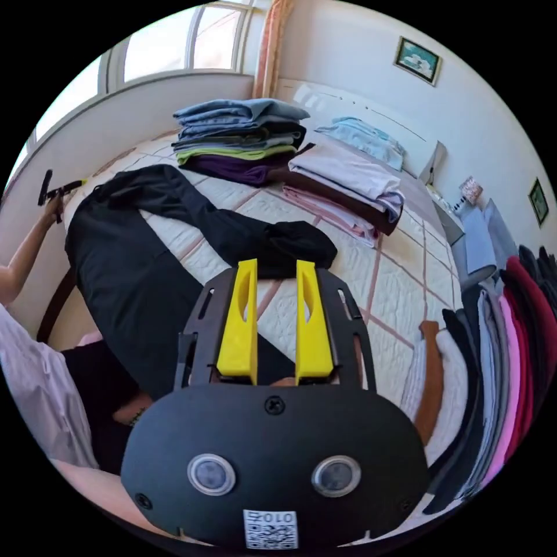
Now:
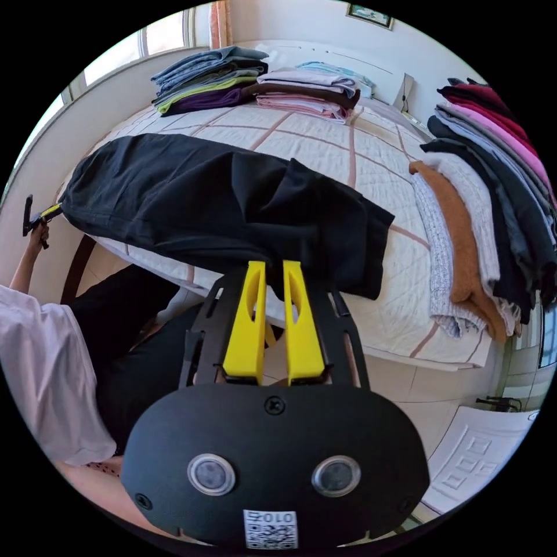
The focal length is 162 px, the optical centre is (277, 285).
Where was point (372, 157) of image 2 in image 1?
[386, 318]
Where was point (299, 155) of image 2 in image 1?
hidden
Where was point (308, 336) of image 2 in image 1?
moved
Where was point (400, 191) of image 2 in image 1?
[395, 370]
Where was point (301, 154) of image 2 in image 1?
hidden
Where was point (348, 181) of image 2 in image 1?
hidden
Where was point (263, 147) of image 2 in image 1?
[271, 312]
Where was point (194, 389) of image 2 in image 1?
on the gripper
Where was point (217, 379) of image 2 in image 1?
on the gripper
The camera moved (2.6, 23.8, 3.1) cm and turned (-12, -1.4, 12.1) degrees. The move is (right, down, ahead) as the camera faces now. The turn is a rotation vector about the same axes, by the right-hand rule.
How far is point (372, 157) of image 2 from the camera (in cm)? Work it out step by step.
Match in image 1: (386, 318)
Lens distortion: too large to triangulate
Depth by eye ≈ 25.3 cm
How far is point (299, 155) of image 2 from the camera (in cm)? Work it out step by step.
Match in image 1: hidden, so can't triangulate
Depth by eye ≈ 22.6 cm
